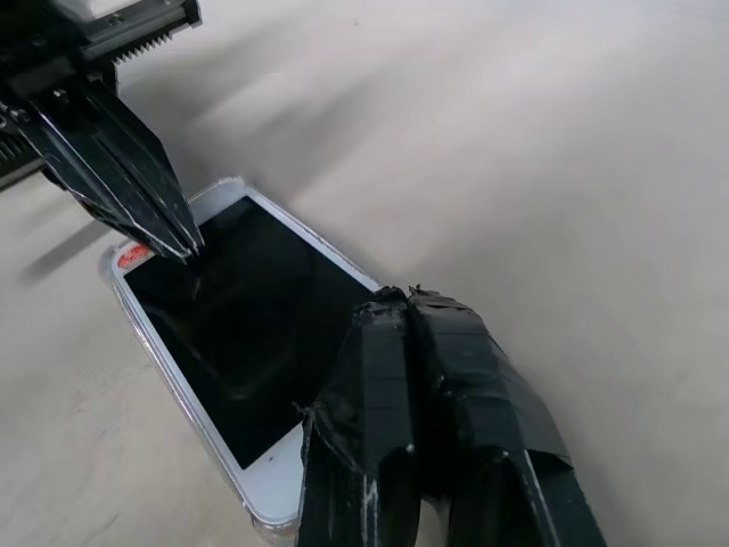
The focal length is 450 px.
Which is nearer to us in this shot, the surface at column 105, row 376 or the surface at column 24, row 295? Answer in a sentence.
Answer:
The nearer one is the surface at column 105, row 376.
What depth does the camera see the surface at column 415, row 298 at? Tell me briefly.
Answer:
9.0 cm.
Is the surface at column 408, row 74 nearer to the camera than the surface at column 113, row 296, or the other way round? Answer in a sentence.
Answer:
The surface at column 113, row 296 is the nearer one.
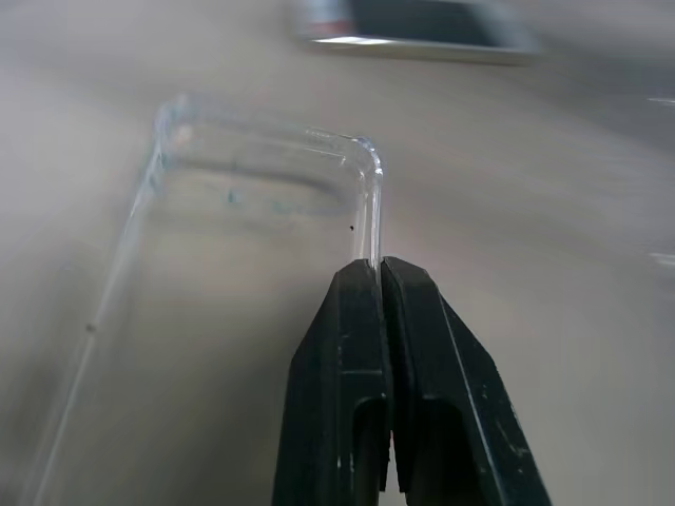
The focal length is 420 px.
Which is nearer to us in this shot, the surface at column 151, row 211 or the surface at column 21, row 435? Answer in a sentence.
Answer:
The nearer one is the surface at column 21, row 435.
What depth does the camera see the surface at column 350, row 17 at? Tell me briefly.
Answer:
21.8 cm.
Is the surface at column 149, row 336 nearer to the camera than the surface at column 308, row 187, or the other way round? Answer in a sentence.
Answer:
The surface at column 149, row 336 is the nearer one.
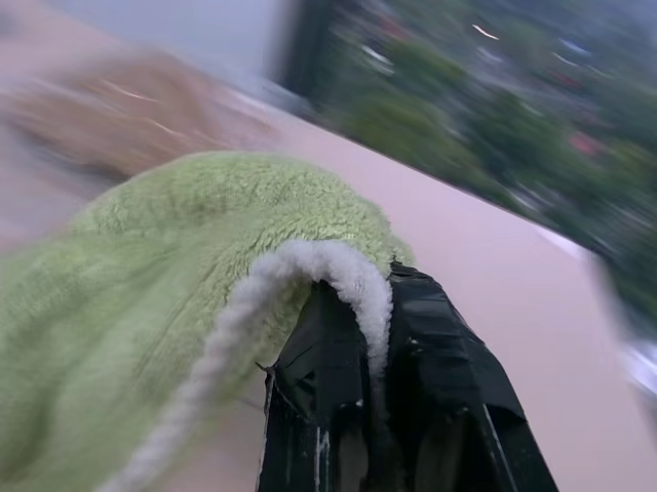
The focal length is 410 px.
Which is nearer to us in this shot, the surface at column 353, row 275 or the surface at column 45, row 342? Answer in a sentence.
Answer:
The nearer one is the surface at column 353, row 275.
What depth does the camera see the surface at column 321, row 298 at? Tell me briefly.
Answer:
6.6 cm.
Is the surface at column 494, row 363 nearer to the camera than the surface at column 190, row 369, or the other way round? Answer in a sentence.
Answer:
The surface at column 494, row 363 is the nearer one.
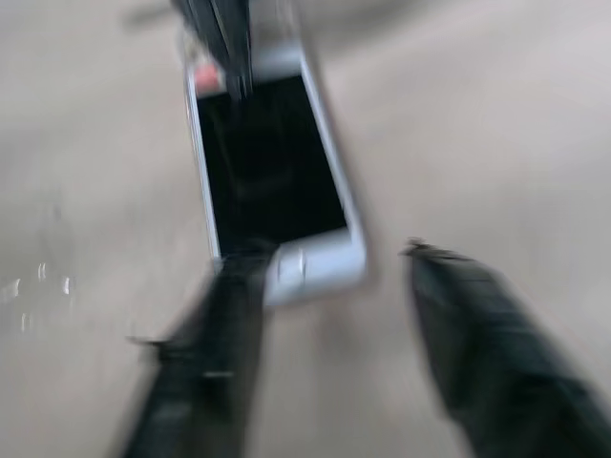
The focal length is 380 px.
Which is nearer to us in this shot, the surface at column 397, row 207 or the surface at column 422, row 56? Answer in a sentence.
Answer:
The nearer one is the surface at column 397, row 207.
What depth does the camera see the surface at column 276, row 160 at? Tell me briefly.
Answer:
16.2 cm.
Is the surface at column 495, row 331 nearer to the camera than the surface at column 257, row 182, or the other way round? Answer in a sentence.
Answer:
The surface at column 495, row 331 is the nearer one.
